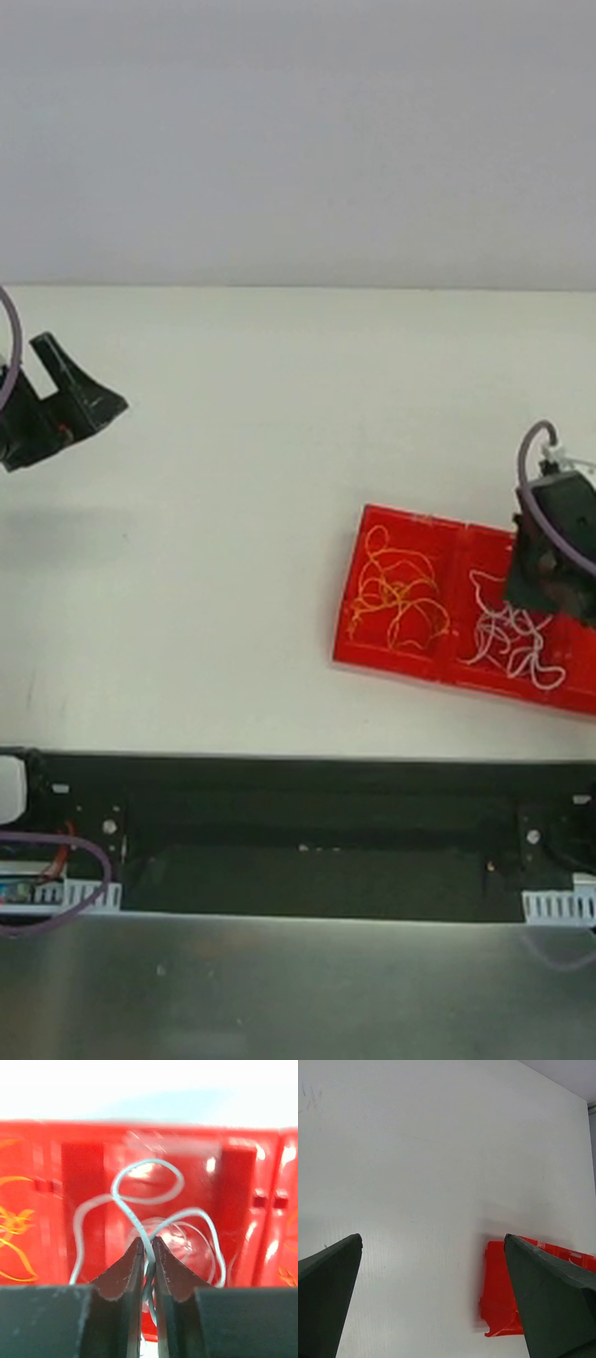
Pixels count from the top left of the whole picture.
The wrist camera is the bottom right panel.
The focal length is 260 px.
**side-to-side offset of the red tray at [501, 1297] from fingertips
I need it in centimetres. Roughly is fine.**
12 centimeters right

